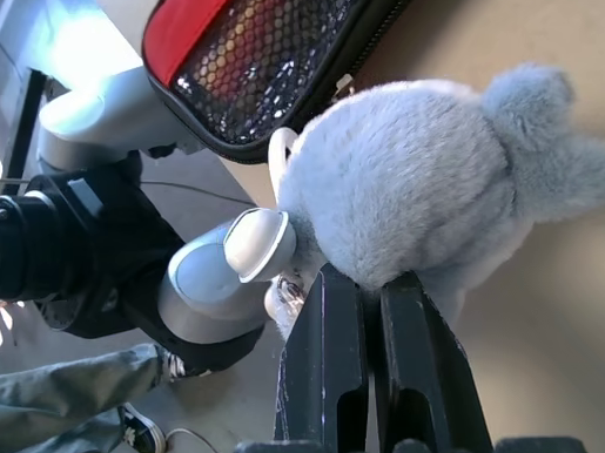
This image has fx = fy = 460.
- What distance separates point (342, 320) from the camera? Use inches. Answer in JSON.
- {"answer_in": 3.6}
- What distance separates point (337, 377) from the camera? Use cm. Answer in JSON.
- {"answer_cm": 7.8}
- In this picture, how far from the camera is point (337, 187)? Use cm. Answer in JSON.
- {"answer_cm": 10.7}
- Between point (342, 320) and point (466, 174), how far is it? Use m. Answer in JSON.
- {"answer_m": 0.043}
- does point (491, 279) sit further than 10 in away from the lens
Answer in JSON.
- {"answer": false}
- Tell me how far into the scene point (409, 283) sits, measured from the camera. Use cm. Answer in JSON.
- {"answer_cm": 10.2}
